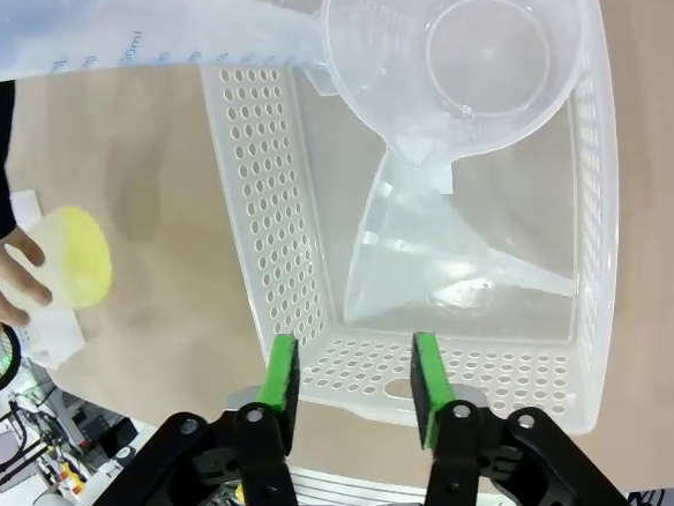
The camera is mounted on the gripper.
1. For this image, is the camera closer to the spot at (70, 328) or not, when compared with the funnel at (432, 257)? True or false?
false
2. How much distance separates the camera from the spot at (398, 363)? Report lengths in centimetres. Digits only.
28.6
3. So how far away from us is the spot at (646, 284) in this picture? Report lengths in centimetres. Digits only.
21.7
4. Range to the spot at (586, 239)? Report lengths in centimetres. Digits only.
21.6
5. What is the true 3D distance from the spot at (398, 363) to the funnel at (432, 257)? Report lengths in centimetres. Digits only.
7.9
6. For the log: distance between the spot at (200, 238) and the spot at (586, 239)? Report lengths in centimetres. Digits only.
32.4
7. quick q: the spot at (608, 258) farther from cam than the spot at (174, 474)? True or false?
true
